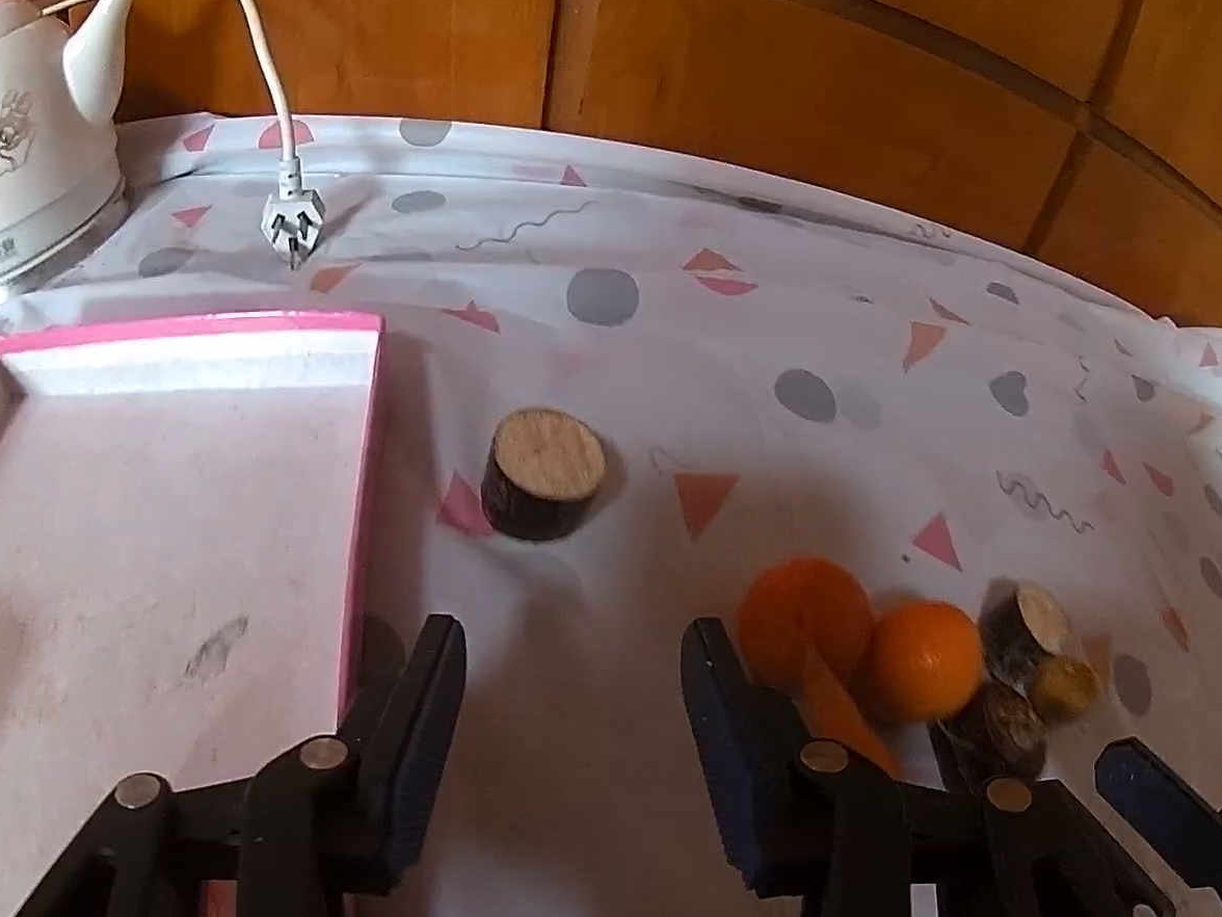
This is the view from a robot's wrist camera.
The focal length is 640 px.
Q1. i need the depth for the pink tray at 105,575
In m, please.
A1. 0.159

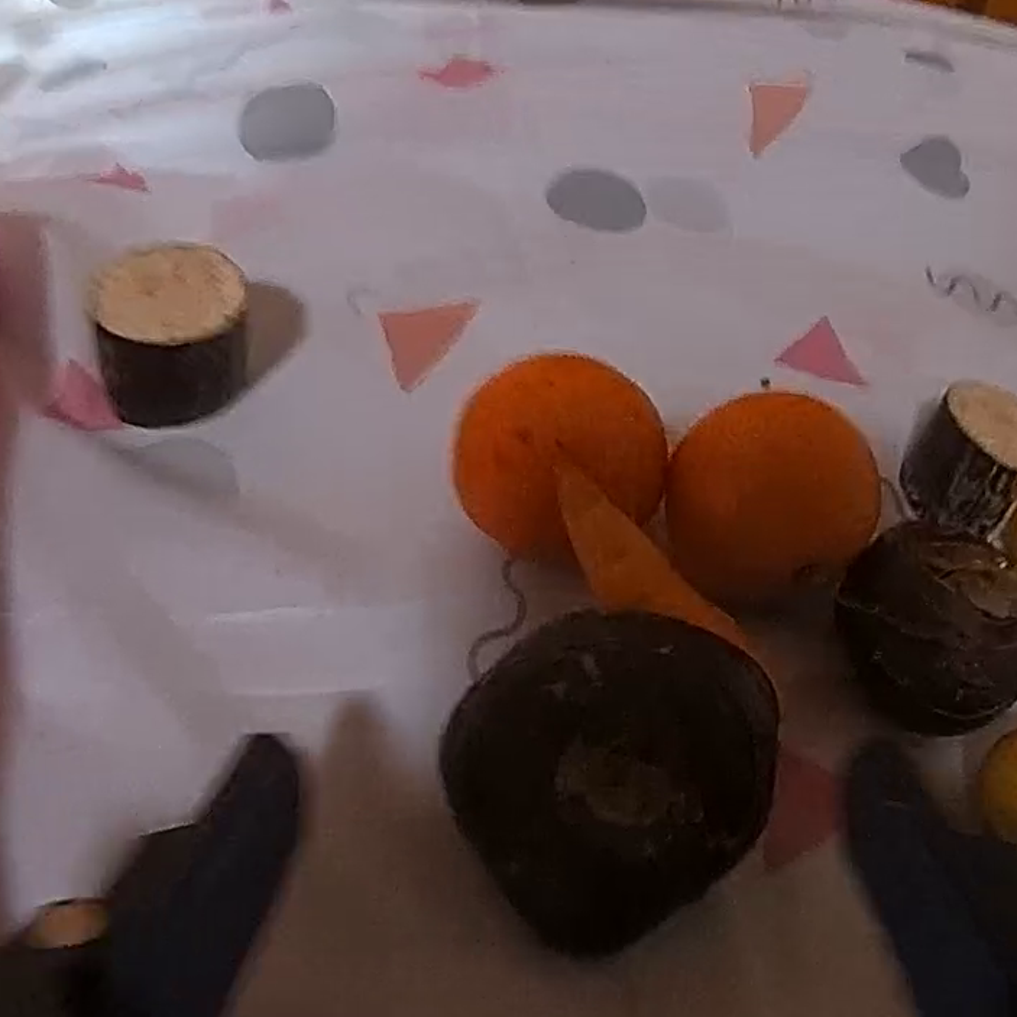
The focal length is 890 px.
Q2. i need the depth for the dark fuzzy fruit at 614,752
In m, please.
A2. 0.117

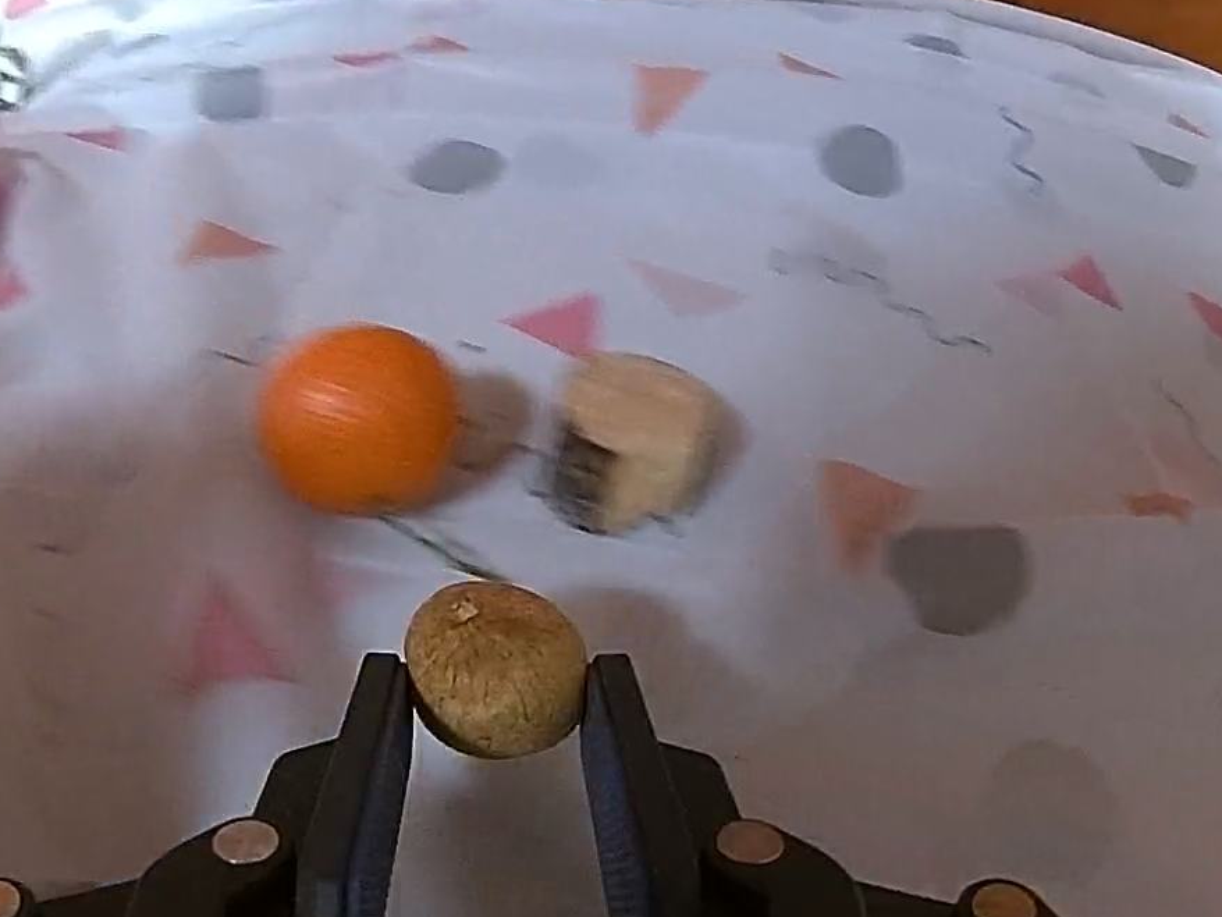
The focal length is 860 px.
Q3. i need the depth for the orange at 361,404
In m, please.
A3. 0.164

